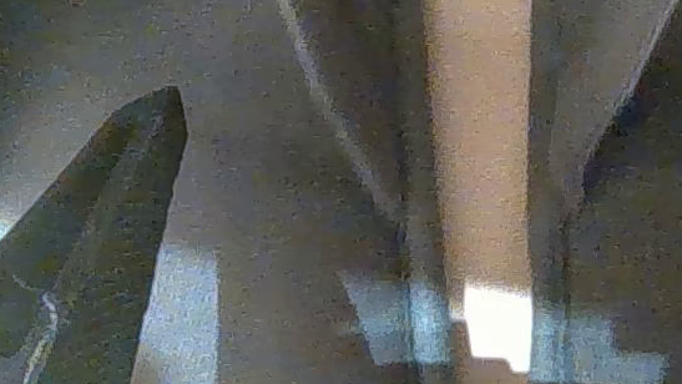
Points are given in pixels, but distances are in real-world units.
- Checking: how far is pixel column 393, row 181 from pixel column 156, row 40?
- 5.1 cm
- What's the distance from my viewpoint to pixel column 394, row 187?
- 14.7 cm
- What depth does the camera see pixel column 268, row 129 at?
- 14.8 cm
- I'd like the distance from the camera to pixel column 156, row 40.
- 15.2 cm
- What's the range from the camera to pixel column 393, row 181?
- 14.7 cm
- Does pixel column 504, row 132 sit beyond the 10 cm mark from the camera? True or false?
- true
